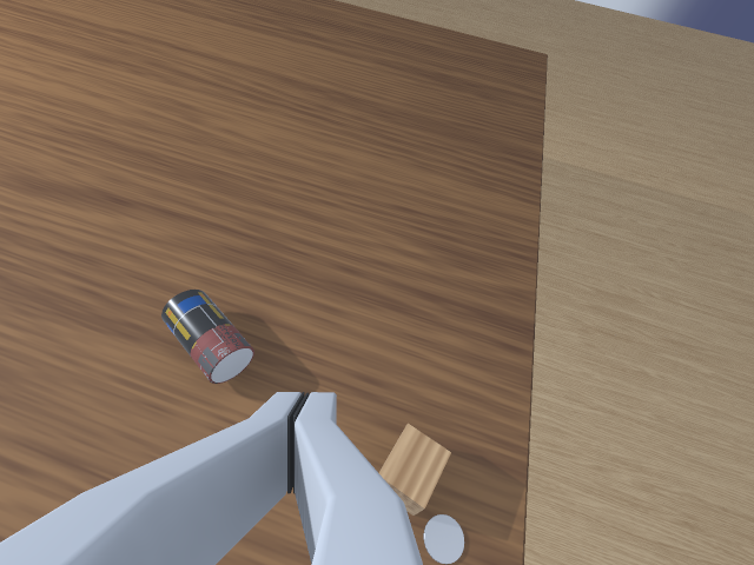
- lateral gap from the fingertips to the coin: Right by 6.1 cm
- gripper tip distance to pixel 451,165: 39.1 cm
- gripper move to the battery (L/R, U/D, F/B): Left by 8.5 cm, up by 0.9 cm and forward by 11.2 cm
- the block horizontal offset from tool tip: Right by 4.5 cm
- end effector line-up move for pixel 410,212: Right by 5.6 cm and up by 10.9 cm
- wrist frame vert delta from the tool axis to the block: Down by 5.9 cm
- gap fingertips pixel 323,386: 13.8 cm
